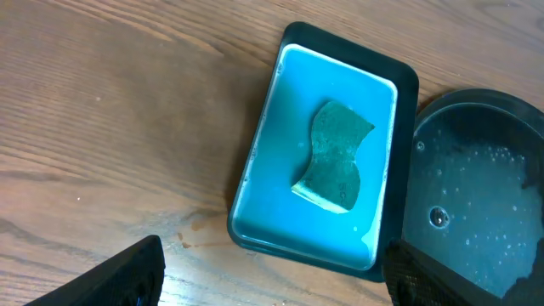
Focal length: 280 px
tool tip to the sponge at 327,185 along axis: 18.3 cm
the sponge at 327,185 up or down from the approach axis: Down
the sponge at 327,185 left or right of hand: Right
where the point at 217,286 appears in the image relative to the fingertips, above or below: Below
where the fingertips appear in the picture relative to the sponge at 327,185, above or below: Below
